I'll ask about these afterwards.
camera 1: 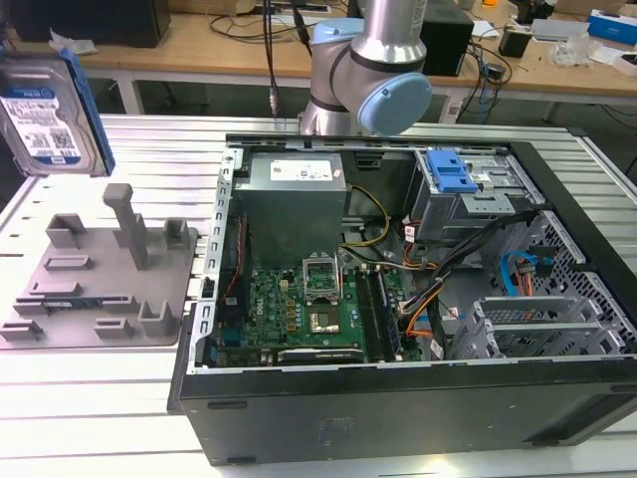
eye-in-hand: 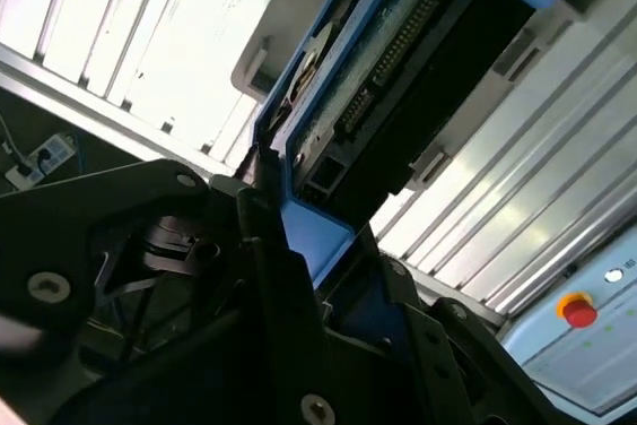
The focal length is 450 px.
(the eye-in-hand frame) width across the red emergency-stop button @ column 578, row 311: 0.032 m
